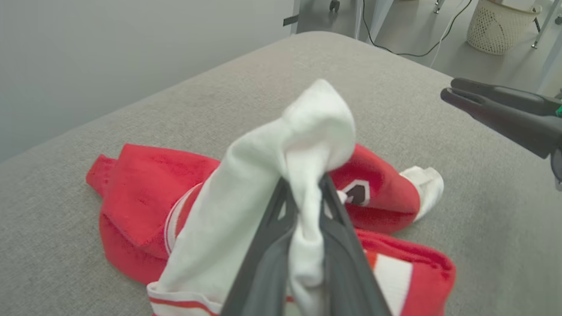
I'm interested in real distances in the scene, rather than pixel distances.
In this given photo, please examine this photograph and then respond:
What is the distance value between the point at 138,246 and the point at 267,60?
1.306 feet

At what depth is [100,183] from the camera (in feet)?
0.811

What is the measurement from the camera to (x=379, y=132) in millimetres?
381

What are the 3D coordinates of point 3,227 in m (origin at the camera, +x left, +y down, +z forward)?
(0.209, 0.052, 0.219)

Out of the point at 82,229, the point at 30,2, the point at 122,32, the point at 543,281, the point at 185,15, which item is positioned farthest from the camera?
the point at 185,15

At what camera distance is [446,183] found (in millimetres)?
331

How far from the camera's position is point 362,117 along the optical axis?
40.4cm

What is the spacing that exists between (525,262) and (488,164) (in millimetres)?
142

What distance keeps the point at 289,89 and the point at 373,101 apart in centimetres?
13.2

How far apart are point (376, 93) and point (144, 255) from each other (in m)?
0.403

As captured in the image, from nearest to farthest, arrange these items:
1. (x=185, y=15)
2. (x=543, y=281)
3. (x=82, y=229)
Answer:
1. (x=82, y=229)
2. (x=543, y=281)
3. (x=185, y=15)

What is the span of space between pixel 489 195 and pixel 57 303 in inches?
16.39

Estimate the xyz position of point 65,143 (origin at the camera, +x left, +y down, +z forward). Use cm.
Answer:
(21.9, -1.5, 30.2)

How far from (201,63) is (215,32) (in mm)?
71

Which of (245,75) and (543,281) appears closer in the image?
(543,281)

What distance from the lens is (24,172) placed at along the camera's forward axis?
0.265 metres

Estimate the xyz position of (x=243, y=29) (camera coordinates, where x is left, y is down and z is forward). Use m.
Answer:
(0.082, -0.288, 0.658)

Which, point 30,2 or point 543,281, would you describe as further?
point 30,2

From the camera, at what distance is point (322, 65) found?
52.2 cm

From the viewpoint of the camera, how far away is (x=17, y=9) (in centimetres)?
37.5

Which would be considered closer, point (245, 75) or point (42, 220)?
point (42, 220)

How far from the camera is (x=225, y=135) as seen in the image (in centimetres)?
33.2

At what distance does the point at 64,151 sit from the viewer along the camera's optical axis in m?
0.291
